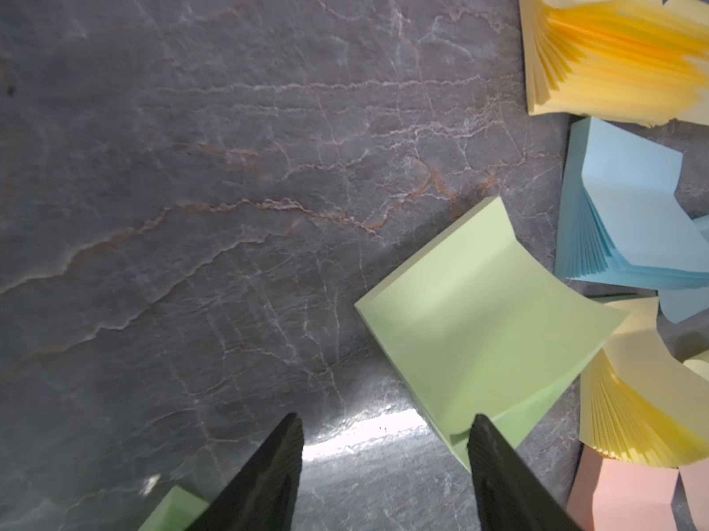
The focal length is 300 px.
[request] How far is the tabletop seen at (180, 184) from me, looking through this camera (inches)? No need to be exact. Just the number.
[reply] 4
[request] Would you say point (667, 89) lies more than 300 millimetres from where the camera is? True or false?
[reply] False.
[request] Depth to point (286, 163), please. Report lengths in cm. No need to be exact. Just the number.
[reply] 11
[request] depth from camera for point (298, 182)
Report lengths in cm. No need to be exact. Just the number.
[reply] 11
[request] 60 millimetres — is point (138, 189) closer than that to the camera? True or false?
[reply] False.
